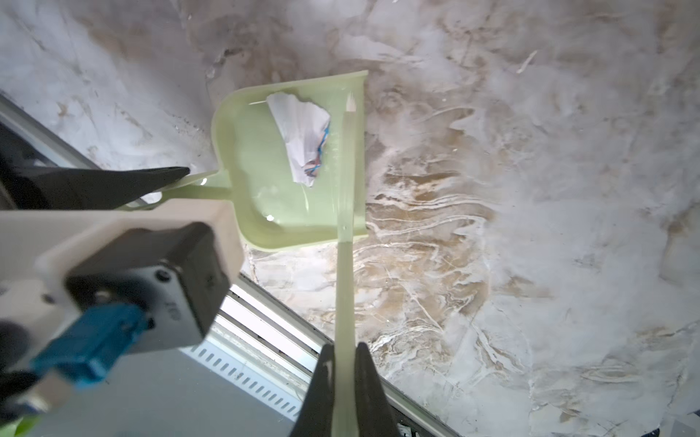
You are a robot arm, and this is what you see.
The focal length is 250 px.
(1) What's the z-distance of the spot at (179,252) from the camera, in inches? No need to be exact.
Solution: 3 inches
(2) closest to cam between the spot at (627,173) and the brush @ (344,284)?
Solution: the brush @ (344,284)
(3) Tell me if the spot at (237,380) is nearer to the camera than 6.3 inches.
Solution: no
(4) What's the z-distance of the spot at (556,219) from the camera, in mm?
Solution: 234 millimetres
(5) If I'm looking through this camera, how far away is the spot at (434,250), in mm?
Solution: 250 millimetres
